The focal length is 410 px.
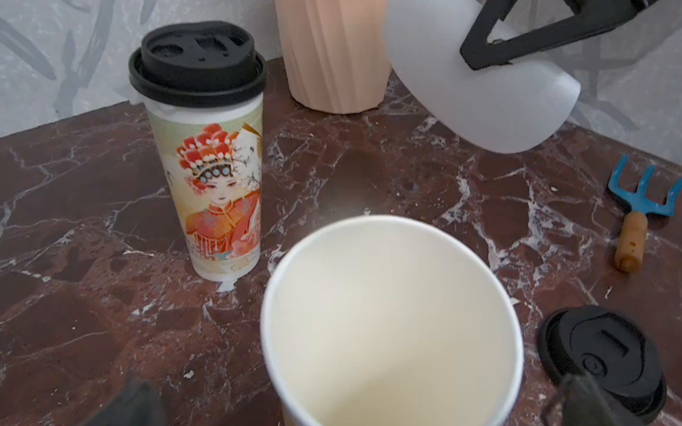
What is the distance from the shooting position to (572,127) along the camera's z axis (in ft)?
2.02

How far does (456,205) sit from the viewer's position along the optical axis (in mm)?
460

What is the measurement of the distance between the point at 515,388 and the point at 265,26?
2.475ft

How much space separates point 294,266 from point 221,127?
14.9 cm

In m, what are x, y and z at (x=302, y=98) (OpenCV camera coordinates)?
(-0.057, -0.162, 0.599)

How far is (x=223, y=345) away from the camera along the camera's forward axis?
1.060 feet

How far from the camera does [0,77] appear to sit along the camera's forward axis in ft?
1.64

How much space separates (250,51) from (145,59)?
65mm

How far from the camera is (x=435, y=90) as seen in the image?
0.804 ft

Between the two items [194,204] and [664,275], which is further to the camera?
[664,275]

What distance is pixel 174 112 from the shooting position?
0.842ft

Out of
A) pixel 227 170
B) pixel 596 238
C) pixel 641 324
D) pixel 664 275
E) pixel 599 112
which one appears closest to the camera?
pixel 227 170

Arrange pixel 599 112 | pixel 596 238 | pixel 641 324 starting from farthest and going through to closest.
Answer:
pixel 599 112 → pixel 596 238 → pixel 641 324

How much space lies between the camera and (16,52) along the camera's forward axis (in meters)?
0.50

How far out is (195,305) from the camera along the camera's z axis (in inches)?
13.65

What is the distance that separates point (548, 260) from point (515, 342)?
0.31 metres

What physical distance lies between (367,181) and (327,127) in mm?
128

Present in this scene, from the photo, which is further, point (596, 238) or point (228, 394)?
point (596, 238)

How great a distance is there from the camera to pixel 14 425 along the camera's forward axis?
27.6cm

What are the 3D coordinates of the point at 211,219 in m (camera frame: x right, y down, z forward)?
(-0.099, 0.003, 0.317)

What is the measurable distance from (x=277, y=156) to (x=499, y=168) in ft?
0.94

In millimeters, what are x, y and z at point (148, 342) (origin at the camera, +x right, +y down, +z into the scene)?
(-144, 89, 321)

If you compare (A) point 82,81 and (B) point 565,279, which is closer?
(B) point 565,279
